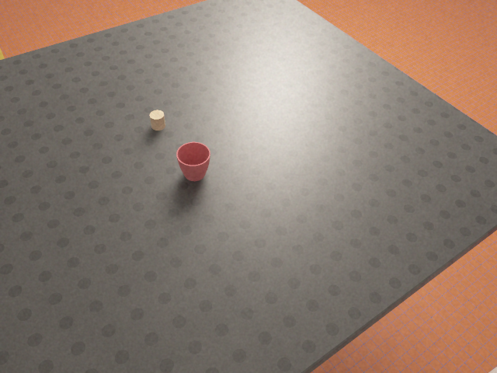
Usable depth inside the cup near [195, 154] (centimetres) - 4.2 cm
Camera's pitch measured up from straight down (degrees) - 40°
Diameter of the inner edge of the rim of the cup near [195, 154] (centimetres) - 4.9 cm
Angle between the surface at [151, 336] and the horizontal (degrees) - 0°
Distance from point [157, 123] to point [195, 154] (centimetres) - 10.7 cm
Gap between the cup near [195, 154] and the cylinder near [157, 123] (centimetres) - 9.6 cm
